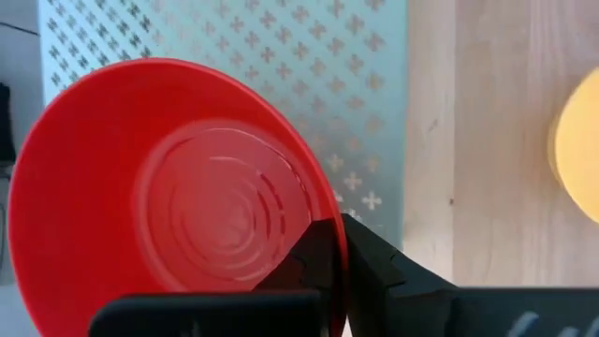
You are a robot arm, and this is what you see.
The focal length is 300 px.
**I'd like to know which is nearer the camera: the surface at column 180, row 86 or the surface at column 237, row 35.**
surface at column 180, row 86

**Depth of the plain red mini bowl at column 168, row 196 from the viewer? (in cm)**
13.9

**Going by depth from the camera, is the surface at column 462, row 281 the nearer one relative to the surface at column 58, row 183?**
no

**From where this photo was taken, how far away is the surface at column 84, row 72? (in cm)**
17.1

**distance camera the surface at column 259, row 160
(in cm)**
12.7

